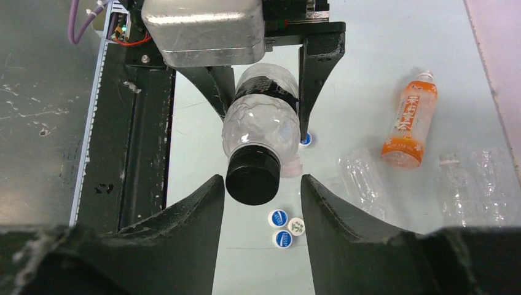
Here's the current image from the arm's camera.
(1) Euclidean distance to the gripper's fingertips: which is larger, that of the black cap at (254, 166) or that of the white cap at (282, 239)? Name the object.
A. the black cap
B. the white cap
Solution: B
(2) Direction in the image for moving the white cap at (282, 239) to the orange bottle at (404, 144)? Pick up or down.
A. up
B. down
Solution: A
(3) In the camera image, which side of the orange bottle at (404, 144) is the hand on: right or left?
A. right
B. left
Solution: B
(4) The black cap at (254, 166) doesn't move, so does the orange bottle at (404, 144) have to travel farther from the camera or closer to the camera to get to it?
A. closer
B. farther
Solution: A
